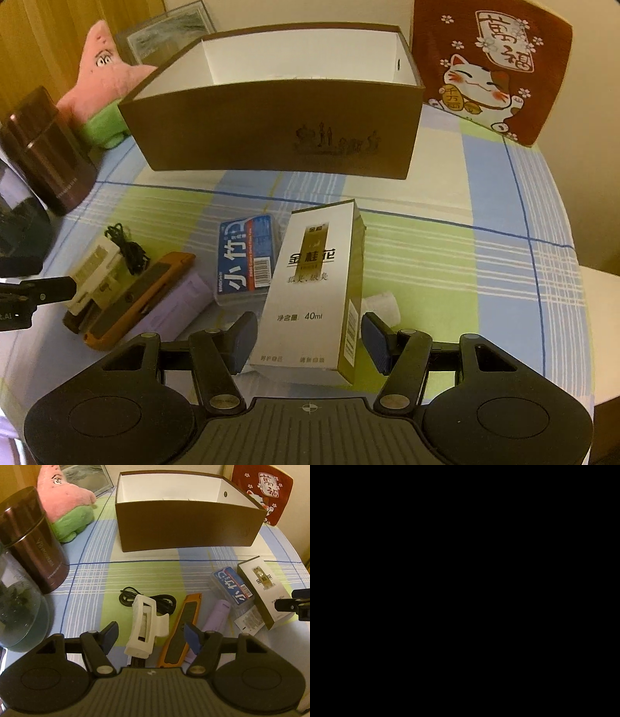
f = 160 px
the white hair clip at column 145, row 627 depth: 0.199m
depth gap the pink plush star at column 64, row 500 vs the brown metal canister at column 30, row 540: 0.087m
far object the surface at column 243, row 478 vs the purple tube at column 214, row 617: The surface at column 243, row 478
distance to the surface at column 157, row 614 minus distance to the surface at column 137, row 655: 0.066m
